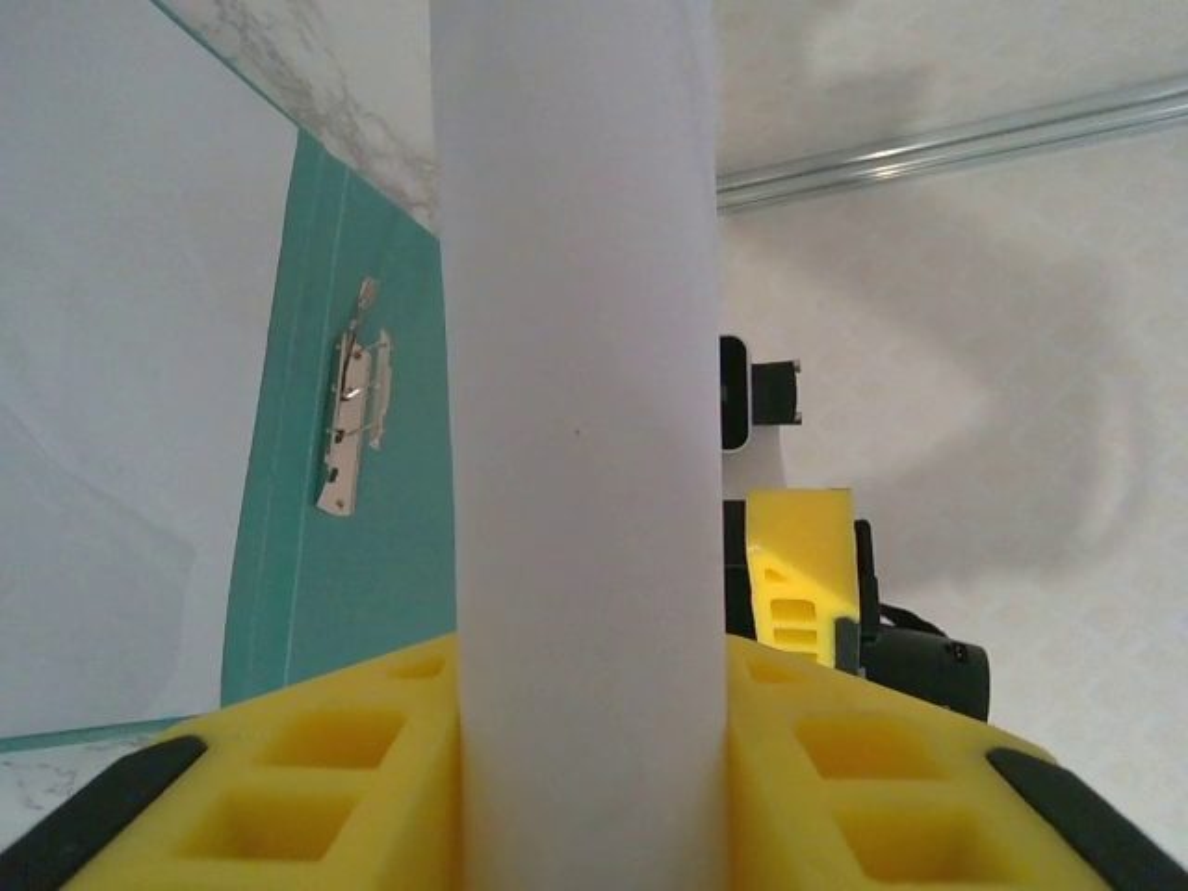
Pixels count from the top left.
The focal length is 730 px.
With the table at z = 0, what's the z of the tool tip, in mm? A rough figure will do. 250
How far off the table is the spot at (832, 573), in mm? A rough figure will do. 271
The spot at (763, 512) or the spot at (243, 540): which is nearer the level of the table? spot at (243, 540)
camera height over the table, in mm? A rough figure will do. 288
